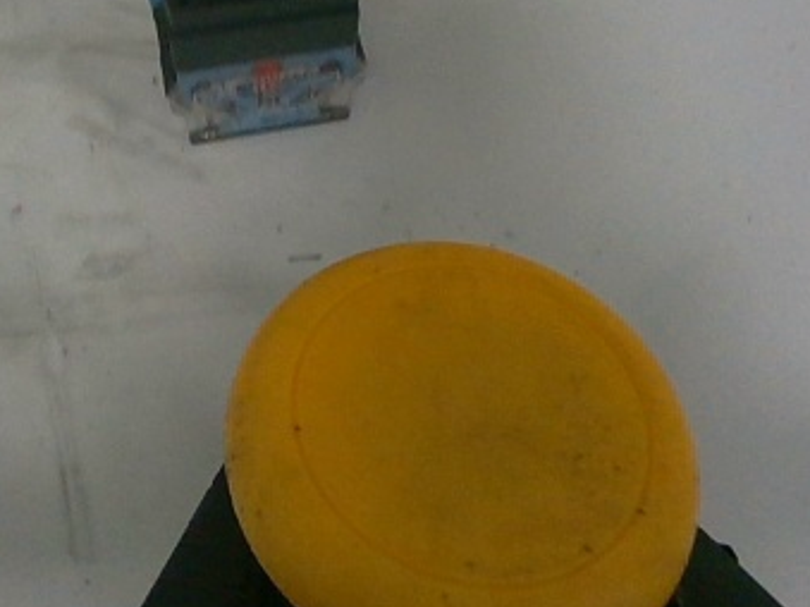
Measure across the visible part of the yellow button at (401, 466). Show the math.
Physical span ≈ 3.6 cm
Edge pixels: (228, 466), (694, 466)
Span in pixels = 694 − 228 = 466 px
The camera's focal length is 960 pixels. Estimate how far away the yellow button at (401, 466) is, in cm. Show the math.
Distance from the camera = focal length × physical span ÷ span in pixels = 960 × 3.6 ÷ 466 = 7.4 cm
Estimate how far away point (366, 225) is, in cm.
18.1
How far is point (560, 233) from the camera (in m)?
0.180
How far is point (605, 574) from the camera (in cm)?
6.6
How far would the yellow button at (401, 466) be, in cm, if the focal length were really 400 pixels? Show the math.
Distance from the camera = focal length × physical span ÷ span in pixels = 400 × 3.6 ÷ 466 = 3.1 cm
